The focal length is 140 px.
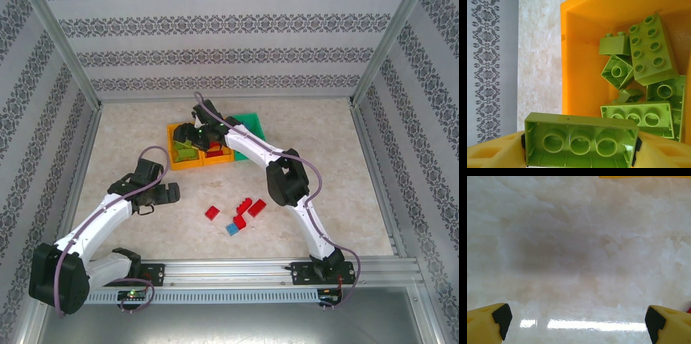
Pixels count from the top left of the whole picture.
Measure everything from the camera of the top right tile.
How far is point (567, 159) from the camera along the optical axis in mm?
85

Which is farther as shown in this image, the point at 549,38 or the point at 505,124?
the point at 505,124

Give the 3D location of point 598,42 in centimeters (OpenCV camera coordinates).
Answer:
(2.3, -5.3, 16.7)

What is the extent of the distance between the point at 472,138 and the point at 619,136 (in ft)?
1.796

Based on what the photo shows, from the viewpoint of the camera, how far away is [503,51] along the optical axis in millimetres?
459

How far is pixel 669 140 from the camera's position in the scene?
7.3 centimetres

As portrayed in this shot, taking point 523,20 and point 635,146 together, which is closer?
point 635,146

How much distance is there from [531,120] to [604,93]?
4.88 inches

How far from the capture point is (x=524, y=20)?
1.252 feet

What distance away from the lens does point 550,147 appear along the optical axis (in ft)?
0.274

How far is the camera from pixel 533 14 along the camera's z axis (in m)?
0.343

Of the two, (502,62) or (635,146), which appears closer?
(635,146)

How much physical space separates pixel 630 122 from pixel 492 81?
49.5 cm

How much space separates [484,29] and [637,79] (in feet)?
1.559

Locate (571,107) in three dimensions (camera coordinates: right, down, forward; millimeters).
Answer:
(-8, 24, 153)

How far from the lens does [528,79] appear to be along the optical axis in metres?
0.387

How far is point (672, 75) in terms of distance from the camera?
0.377 feet
